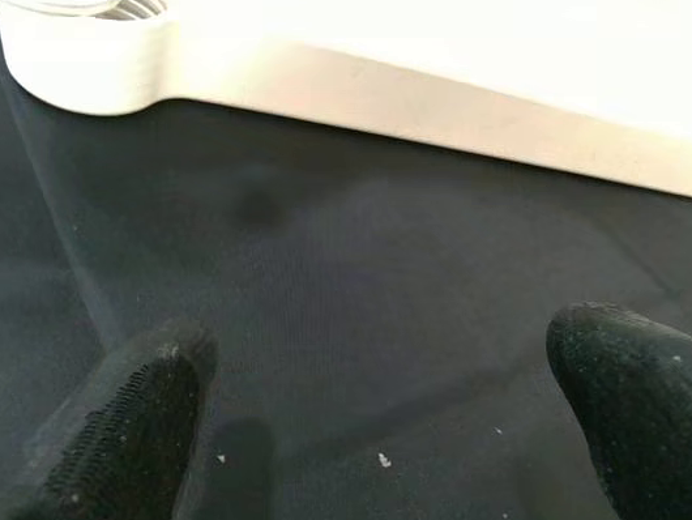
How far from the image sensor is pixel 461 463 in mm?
175

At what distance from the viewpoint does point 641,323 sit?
0.084 m

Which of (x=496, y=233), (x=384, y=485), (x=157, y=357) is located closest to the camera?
(x=157, y=357)

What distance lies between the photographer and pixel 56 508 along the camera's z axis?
6.0 cm

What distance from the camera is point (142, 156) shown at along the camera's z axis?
20.2 centimetres

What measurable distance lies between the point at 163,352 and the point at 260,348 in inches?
3.94

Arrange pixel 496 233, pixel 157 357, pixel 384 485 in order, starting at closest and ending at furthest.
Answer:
1. pixel 157 357
2. pixel 384 485
3. pixel 496 233

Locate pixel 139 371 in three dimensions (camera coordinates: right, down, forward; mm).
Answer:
(-28, 15, 74)

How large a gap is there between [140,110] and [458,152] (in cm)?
15.4

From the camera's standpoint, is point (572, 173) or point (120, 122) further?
point (572, 173)

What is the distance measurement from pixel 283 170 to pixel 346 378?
0.306 feet

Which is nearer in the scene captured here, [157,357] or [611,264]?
[157,357]

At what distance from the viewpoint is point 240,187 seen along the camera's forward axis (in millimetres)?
212

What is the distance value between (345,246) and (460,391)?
0.233 feet

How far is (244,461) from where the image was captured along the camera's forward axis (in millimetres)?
152

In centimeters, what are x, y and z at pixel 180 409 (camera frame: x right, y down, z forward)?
(-2.6, 2.3, 8.3)

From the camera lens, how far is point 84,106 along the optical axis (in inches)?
7.94

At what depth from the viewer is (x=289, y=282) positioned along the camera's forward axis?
0.195 meters

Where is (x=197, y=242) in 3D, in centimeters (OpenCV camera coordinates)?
(-5.2, -0.6, 19.0)

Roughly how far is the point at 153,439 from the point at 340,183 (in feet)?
0.555

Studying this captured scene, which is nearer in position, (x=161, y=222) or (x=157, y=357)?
(x=157, y=357)

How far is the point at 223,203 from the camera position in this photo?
0.205 m

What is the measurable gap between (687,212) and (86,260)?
357 millimetres
